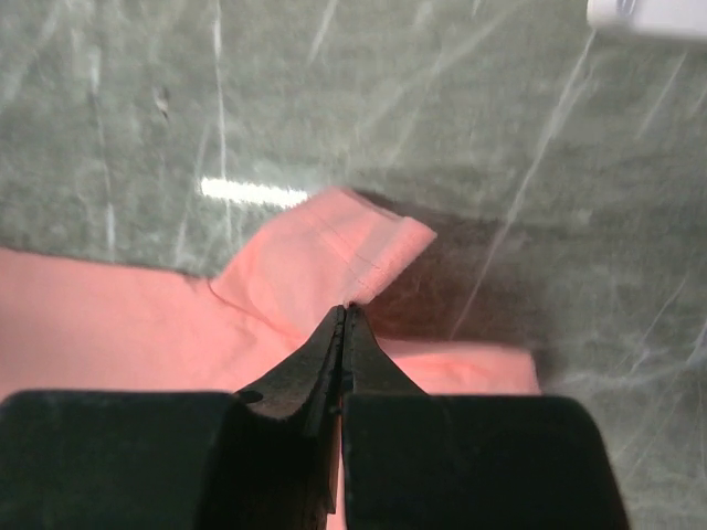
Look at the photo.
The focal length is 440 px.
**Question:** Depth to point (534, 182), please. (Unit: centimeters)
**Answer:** 24.2

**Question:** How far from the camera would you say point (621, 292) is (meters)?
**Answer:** 0.237

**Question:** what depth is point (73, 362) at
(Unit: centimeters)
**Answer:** 34.5

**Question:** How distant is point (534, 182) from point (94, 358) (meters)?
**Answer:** 0.343

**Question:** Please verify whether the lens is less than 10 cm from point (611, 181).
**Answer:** no

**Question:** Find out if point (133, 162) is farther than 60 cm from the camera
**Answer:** no

